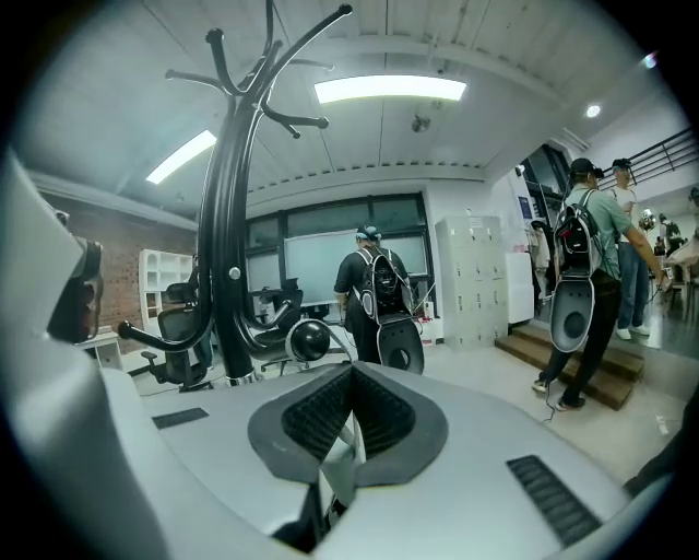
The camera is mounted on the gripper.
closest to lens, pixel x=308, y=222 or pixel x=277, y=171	pixel x=277, y=171
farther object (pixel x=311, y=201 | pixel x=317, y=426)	pixel x=311, y=201
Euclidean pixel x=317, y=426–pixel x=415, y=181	286cm
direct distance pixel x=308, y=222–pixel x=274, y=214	78cm
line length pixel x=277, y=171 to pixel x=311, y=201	82cm
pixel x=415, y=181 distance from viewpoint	215cm
